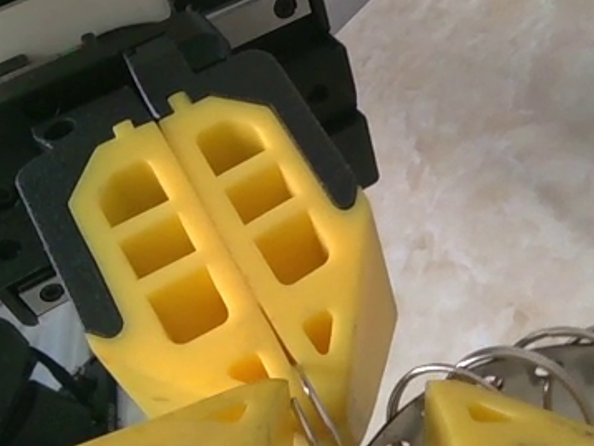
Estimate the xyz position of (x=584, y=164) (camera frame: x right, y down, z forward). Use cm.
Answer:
(15.8, -3.2, 34.4)

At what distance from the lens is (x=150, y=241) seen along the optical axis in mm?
113

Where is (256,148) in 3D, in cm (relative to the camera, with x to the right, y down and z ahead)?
(-0.7, -1.4, 12.2)

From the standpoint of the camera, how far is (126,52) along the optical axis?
134mm

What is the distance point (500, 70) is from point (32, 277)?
0.38m

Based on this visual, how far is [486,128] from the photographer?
16.61 inches

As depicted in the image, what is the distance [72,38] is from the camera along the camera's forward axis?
0.14m

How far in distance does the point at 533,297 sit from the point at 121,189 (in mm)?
253

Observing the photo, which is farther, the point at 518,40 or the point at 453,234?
the point at 518,40

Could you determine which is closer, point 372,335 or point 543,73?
point 372,335

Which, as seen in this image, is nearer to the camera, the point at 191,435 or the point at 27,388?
the point at 191,435

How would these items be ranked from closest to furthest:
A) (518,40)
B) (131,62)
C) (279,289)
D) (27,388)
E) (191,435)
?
(191,435) → (279,289) → (131,62) → (518,40) → (27,388)

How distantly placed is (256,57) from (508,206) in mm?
273

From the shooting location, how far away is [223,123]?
0.12 metres

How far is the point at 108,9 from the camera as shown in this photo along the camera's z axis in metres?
0.14

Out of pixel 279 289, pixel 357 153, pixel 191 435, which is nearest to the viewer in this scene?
pixel 191 435

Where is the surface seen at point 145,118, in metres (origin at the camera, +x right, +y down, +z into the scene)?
(-0.029, -0.020, 0.127)

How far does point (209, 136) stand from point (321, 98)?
5.5 centimetres

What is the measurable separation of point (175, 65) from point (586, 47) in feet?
1.16

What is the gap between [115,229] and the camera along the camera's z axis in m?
0.11

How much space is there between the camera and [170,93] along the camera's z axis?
0.12m

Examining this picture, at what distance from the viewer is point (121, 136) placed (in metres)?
0.12

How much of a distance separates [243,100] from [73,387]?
515 mm
